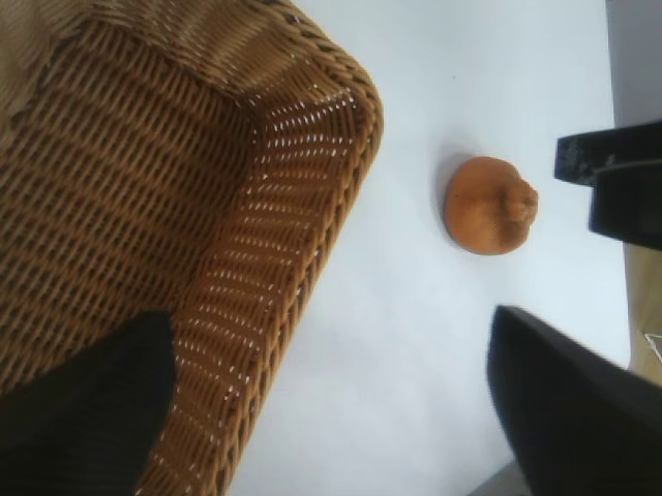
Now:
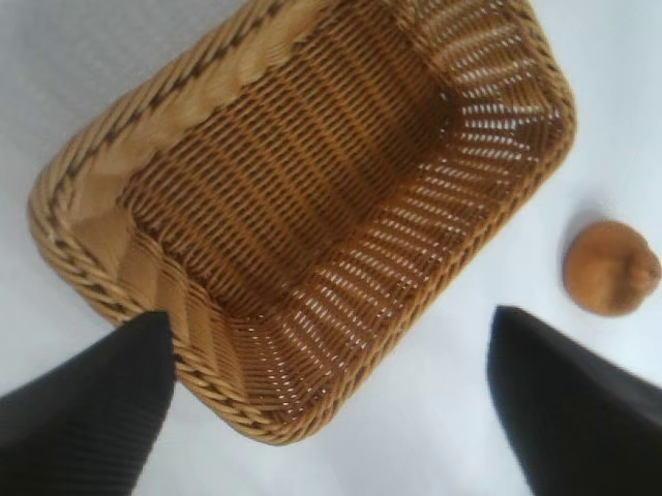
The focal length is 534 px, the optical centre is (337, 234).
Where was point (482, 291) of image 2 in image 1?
[367, 284]
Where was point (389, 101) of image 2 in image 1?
[171, 136]
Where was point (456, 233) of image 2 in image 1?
[289, 269]
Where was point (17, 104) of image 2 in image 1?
out of view
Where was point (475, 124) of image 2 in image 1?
[283, 126]
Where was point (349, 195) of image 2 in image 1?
[166, 258]
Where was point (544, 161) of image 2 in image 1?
[357, 153]
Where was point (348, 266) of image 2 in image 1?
[190, 340]
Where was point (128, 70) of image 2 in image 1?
out of view
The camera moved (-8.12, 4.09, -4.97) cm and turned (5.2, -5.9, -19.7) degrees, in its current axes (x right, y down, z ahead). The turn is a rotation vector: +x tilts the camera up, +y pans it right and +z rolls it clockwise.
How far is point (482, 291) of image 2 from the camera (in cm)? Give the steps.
Match in image 1: (367, 284)
Lens distortion: small
Corrected for the turn = (367, 284) rotated by (-5.2, 5.9, 19.7) degrees = (395, 350)
Parallax in x = 395 − 482 = -87 px
Pixels from centre = 395 − 337 = 58 px
Depth = (focal length × move right − pixels from centre × move ahead) / parallax = (534 × (-8.12) − 58 × (-4.97)) / (-87) = (-4336.08 − (-288.26)) / (-87) = -4047.82 / (-87) = 46.5 cm
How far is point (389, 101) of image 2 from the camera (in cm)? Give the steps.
Match in image 1: (171, 136)
Lens distortion: small
Corrected for the turn = (171, 136) rotated by (-5.2, 5.9, 19.7) degrees = (263, 147)
Parallax in x = 263 − 389 = -126 px
Pixels from centre = 263 − 337 = -74 px
Depth = (focal length × move right − pixels from centre × move ahead) / parallax = (534 × (-8.12) − (-74) × (-4.97)) / (-126) = (-4336.08 − 367.78) / (-126) = -4703.86 / (-126) = 37.3 cm
